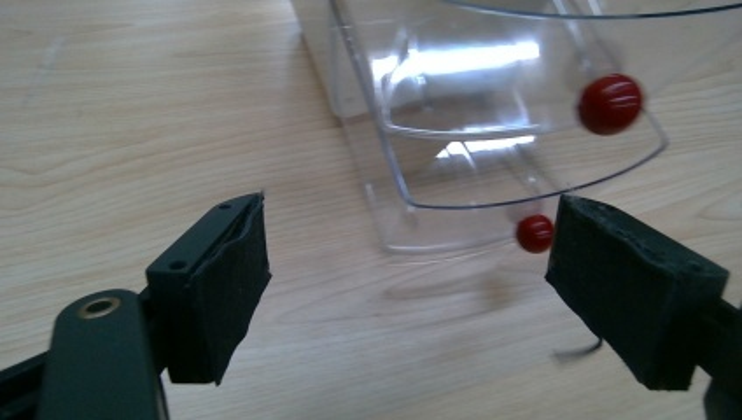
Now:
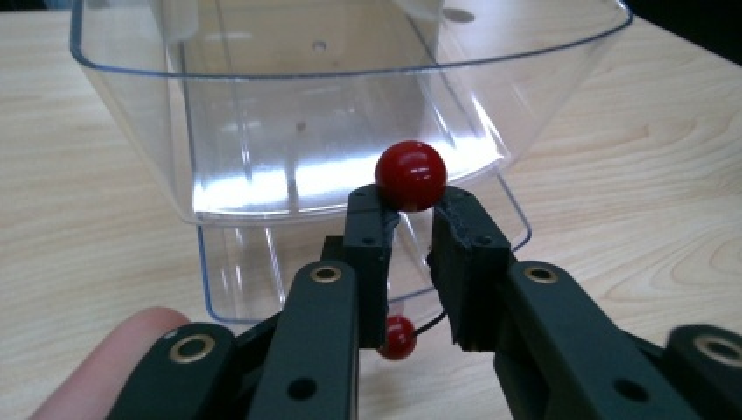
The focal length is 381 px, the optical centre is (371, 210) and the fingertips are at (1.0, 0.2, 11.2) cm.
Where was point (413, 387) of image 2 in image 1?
[523, 283]
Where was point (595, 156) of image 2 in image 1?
[680, 89]
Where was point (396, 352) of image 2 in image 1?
[536, 246]
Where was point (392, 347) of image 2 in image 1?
[533, 241]
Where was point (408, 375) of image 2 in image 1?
[517, 273]
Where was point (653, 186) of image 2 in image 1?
[738, 119]
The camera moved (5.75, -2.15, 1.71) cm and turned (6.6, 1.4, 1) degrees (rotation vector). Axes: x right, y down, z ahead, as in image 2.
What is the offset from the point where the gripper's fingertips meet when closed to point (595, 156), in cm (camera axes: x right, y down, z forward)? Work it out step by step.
Match in image 1: (680, 89)
Lens distortion: small
Without the rotation = (680, 89) rotated by (-6.6, -1.4, -1) degrees = (654, 133)
Disparity in x = 654 - 595 = 59 px
Pixels from centre = 654 - 371 = 283 px
Depth = (focal length · move right - pixels from centre · move ahead) / disparity = (381 · 5.75 - 283 · 1.71) / 59 = (2190.75 - 483.93) / 59 = 1706.82 / 59 = 28.9 cm
Right of the camera = (x - centre x) · depth / focal length = (595 - 371) · 28.9 / 381 = 17.0 cm
Down from the camera = (y - centre y) · depth / focal length = (156 - 210) · 28.9 / 381 = -4.1 cm
From the fingertips = (right, down, depth) - fingertips = (17.0, -4.1, 28.9) - (1.0, 0.2, 11.2) = (16.0, -4.3, 17.7) cm
Between the fingers? no
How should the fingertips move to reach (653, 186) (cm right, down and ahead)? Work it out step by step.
Match in image 1: (738, 119)
Lens distortion: small
Without the rotation = (738, 119) rotated by (-6.6, -1.4, -1) degrees = (712, 160)
Disparity in x = 712 - 653 = 59 px
Pixels from centre = 712 - 371 = 341 px
Depth = (focal length · move right - pixels from centre · move ahead) / disparity = (381 · 5.75 - 341 · 1.71) / 59 = (2190.75 - 583.11) / 59 = 1607.64 / 59 = 27.2 cm
Right of the camera ≈ 20.4 cm
Down from the camera ≈ -1.7 cm
From the fingertips = (right, down, depth) - fingertips = (20.4, -1.7, 27.2) - (1.0, 0.2, 11.2) = (19.4, -1.9, 16.0) cm
Between the fingers? no
